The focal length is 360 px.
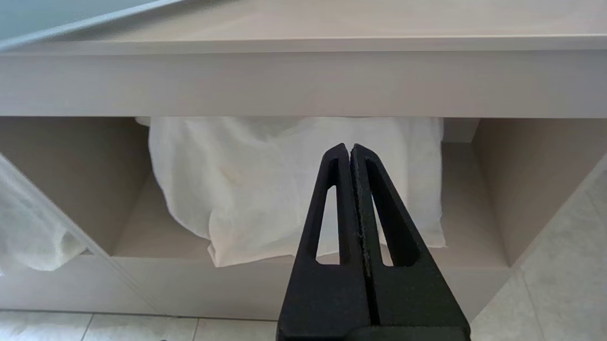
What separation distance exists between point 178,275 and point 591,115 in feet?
2.631

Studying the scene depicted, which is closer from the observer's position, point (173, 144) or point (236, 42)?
point (236, 42)

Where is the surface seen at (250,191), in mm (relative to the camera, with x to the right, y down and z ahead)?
(-98, 38, 668)

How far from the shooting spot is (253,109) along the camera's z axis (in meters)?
0.417

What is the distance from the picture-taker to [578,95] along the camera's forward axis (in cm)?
36.4

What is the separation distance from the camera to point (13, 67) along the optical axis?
0.393m

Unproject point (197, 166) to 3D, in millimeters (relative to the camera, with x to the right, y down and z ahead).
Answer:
(-190, -7, 650)

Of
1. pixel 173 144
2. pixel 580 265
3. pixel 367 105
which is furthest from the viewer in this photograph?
pixel 580 265

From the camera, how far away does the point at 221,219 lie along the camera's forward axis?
0.724 meters

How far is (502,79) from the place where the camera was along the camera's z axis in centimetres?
35.4

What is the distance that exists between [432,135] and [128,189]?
671 mm

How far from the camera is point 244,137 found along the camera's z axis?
0.596 m

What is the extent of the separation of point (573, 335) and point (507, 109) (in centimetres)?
95.0

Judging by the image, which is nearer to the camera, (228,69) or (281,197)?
(228,69)

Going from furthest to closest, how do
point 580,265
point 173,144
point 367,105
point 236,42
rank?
point 580,265, point 173,144, point 367,105, point 236,42

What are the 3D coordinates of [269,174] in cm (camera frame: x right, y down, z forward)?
(-6.0, 0.6, 63.9)

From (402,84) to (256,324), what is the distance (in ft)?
2.950

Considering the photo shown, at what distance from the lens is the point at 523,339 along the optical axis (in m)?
0.964

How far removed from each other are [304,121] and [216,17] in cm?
22.9

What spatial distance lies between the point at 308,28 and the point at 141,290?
32.41 inches

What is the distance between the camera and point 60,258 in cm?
77.7

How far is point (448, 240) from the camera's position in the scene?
730 millimetres

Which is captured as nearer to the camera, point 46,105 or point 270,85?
point 270,85
